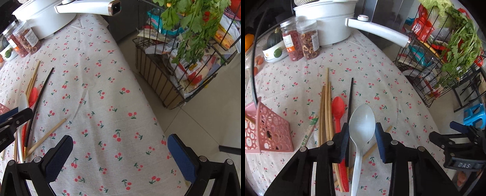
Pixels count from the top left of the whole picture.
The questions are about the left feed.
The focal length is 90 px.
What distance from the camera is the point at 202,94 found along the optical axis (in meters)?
0.54

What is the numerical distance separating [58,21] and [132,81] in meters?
0.33

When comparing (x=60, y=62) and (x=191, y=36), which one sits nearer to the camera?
(x=191, y=36)

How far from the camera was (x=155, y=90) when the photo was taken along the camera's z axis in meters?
0.47

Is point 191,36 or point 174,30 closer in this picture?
point 191,36

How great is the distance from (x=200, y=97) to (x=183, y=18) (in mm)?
582

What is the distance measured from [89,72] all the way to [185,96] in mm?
275

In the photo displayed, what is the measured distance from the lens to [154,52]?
0.33 m

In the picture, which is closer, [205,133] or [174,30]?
[174,30]

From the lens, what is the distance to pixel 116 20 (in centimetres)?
50.3

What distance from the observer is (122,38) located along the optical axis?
0.70 m

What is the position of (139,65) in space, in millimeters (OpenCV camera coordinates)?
(83, -165, 481)

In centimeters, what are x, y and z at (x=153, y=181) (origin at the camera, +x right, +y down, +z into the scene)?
(5.0, 12.2, 13.2)

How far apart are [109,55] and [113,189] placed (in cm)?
25.9

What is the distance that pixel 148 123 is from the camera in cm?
17.6

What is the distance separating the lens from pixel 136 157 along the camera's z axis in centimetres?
15.1

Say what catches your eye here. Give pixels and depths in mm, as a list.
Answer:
- tiled floor (203,120): 486 mm

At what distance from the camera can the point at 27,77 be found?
235 mm
